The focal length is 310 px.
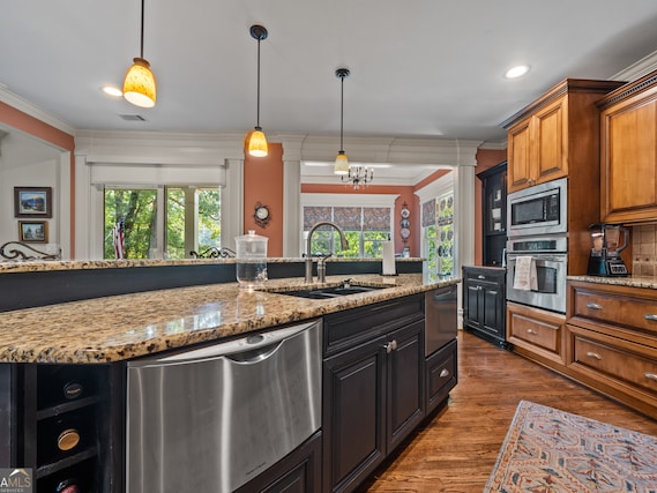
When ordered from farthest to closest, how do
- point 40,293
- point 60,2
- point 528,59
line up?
point 528,59
point 60,2
point 40,293

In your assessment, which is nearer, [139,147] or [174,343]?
[174,343]

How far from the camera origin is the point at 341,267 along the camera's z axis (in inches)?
99.9

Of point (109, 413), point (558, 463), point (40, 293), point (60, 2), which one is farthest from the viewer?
point (60, 2)

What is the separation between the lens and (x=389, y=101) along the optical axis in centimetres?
319

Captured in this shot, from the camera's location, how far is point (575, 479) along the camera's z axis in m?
1.46

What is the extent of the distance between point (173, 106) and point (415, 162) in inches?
121

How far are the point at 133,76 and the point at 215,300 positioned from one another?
116 centimetres

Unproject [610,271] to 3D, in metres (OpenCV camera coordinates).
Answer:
(2.16, 0.19, 2.38)

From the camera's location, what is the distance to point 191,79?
110 inches

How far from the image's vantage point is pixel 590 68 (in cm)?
263

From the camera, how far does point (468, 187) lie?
4.37 m

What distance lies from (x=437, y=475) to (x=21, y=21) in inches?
148

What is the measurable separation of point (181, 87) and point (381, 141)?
8.23 feet

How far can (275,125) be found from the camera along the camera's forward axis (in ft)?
12.7

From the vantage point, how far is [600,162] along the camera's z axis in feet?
8.25

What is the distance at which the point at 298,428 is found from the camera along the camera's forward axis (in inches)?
40.9

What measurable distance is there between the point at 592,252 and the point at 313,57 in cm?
274

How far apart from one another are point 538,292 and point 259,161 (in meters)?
3.55

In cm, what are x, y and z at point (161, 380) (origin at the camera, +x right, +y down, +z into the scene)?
(-39, 31, 72)

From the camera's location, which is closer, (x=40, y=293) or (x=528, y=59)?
(x=40, y=293)

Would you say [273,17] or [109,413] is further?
[273,17]

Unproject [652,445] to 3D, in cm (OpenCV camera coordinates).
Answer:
(178, 109, 171)
